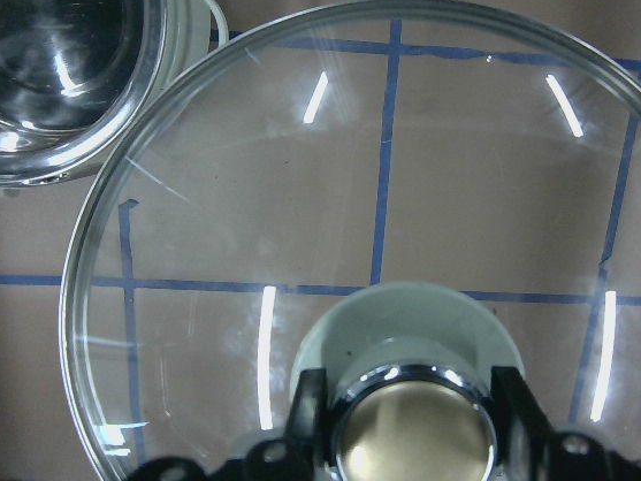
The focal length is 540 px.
What is the distance that the fingertips are from the lid @ (x=451, y=144)? A rough figure will do.
Answer: 0.37 m
